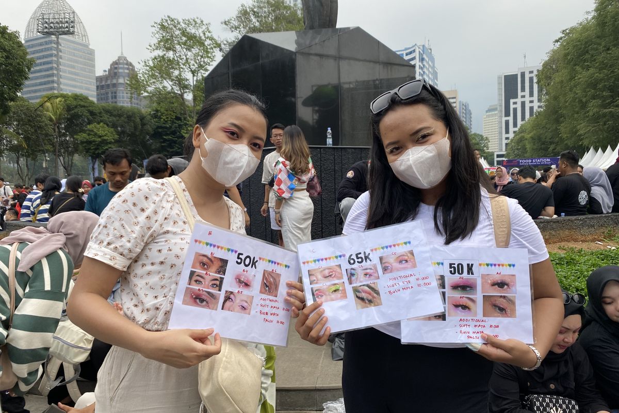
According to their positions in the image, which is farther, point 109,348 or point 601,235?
point 601,235

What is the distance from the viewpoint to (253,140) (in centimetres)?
164

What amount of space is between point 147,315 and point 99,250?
249 mm

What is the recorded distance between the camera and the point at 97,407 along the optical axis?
4.93 feet

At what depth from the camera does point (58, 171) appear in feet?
141

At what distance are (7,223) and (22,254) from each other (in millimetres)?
8780

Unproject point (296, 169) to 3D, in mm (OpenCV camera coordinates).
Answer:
(-152, -451, 5277)

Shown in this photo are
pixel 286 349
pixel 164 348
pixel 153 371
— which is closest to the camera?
pixel 164 348

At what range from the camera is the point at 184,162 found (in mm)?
5797

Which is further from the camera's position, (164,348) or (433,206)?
(433,206)

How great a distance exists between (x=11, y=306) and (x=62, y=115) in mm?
48919

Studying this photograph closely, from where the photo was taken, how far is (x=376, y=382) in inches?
59.0

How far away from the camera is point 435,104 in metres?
1.55

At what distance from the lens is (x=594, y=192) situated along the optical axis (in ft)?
28.9

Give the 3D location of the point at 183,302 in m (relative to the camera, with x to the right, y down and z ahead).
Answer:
(-0.38, 0.29, 1.33)

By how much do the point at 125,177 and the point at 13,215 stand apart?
36.1 feet

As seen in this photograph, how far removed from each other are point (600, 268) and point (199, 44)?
29.4m

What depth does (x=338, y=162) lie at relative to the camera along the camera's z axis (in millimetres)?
7520

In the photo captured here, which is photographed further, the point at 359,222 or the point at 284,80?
the point at 284,80

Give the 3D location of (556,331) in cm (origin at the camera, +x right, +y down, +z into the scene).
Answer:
(81, 41, 144)

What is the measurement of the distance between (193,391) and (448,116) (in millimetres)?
1305

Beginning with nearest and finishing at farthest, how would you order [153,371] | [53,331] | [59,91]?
[153,371] → [53,331] → [59,91]

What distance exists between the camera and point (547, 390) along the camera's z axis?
2787 millimetres
